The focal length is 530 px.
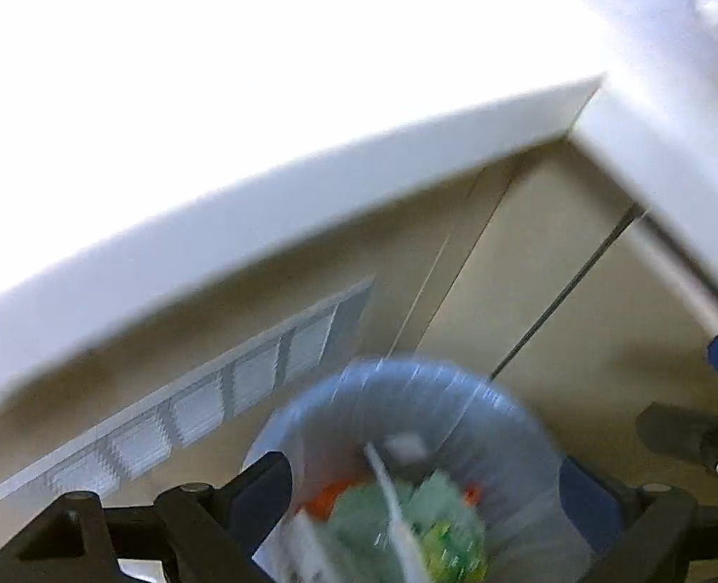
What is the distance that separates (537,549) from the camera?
36.0cm

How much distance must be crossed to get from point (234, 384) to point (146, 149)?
17.6 cm

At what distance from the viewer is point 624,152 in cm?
22.2

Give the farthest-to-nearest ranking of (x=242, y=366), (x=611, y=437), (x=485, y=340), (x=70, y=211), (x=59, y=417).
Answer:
(x=485, y=340)
(x=611, y=437)
(x=242, y=366)
(x=59, y=417)
(x=70, y=211)

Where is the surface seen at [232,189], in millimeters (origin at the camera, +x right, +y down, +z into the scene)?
(-33, -27, 135)

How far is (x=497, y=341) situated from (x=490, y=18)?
0.241 m

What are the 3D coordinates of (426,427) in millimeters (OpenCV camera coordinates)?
(55, 114, 433)

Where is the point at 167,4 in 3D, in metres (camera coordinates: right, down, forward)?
(-0.082, -0.119, 0.187)

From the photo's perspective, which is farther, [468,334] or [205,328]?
[468,334]

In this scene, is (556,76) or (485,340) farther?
(485,340)

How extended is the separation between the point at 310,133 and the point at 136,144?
0.051m

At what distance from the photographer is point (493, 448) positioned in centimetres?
40.9

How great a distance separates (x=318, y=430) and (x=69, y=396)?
215 mm

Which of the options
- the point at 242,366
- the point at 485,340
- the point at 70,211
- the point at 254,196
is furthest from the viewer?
the point at 485,340

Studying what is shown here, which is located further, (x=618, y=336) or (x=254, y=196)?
(x=618, y=336)

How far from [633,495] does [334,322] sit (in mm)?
230

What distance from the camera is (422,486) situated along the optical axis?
1.440 feet

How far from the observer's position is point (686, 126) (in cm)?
21.9

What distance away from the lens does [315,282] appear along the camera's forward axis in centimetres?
26.3

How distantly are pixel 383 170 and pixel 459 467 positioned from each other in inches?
13.46

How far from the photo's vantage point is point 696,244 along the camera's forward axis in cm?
20.9

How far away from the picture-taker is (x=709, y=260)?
0.677 ft

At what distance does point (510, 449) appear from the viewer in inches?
15.60
